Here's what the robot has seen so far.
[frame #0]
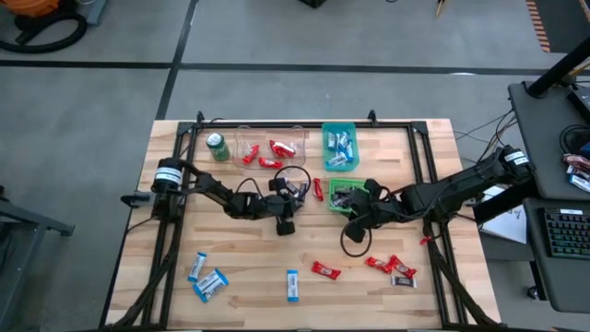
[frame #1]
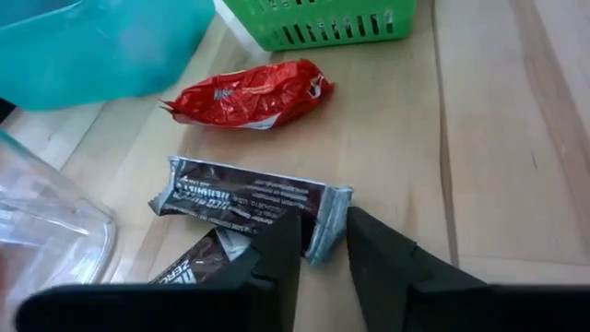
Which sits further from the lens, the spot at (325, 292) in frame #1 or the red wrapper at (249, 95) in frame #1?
The red wrapper at (249, 95) in frame #1.
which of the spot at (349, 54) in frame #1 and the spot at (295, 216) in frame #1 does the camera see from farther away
The spot at (349, 54) in frame #1 is deeper.
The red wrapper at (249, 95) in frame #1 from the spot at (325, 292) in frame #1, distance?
Approximately 9.3 cm.
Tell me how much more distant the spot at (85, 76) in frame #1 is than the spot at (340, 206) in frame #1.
Roughly 11.5 cm.
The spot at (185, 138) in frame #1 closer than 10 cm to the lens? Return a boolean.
false
